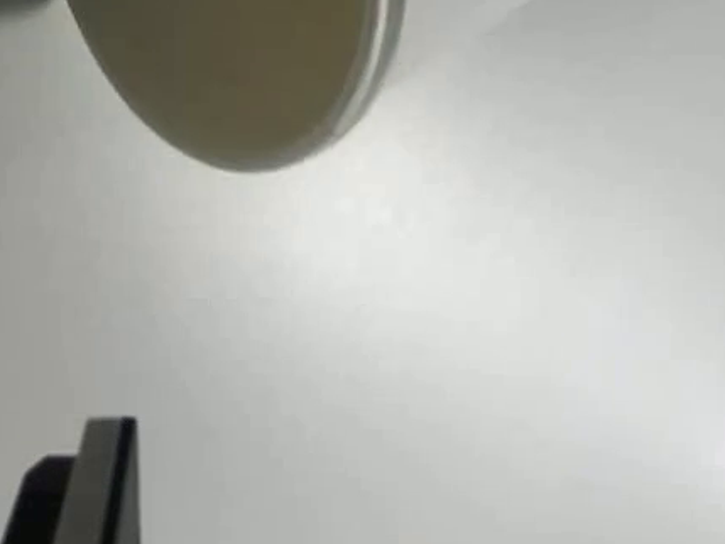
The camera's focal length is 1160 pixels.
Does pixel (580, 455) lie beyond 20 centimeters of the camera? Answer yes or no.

yes

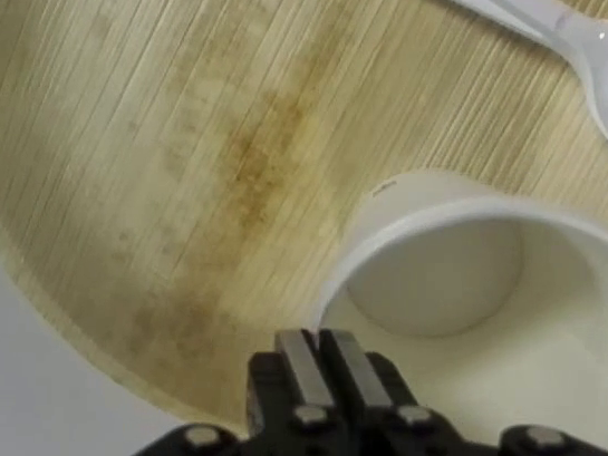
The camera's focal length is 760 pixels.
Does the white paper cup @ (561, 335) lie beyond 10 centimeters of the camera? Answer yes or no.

yes

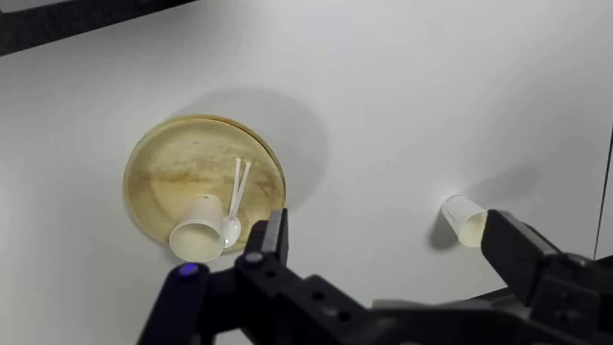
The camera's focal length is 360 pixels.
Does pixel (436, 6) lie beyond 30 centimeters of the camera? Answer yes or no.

yes

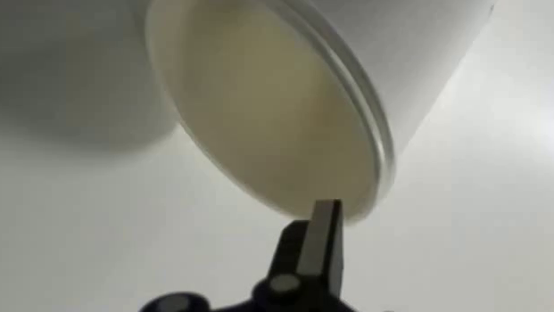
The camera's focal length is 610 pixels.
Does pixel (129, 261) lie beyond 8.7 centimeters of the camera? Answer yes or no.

yes

